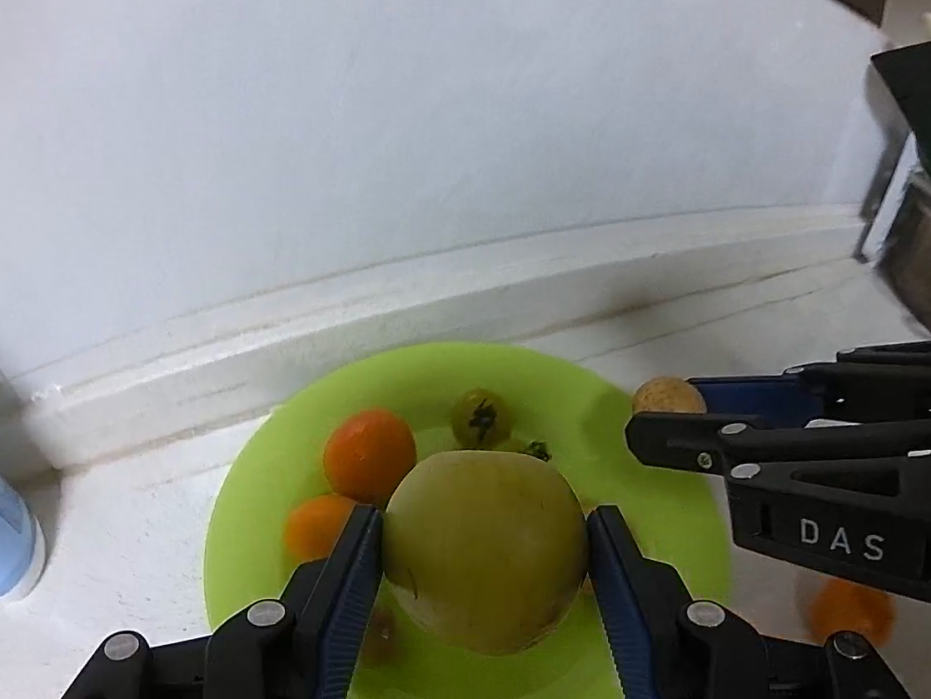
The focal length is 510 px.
[request] If the image were mirrored left to right before planning, on which side, left or right, would the orange seen at column 312, row 526 appear?
[reply] right
[request] Suppose a light puff of air blows the big yellow-green fruit seen at column 483, row 533 slightly toward the camera's right. Do the big yellow-green fruit seen at column 483, row 533 and the orange seen at column 312, row 526 end up further apart or closer together?
[reply] further apart
